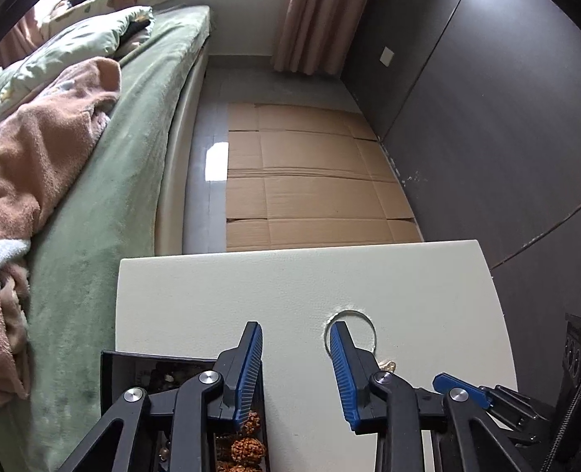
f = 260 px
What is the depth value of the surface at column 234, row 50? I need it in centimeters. 122 centimetres
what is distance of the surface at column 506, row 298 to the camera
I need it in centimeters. 50 centimetres
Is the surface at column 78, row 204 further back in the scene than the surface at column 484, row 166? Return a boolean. false
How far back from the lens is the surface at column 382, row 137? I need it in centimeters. 110 centimetres
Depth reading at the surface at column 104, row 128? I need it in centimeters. 28 centimetres
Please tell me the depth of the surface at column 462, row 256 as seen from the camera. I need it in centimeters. 28 centimetres
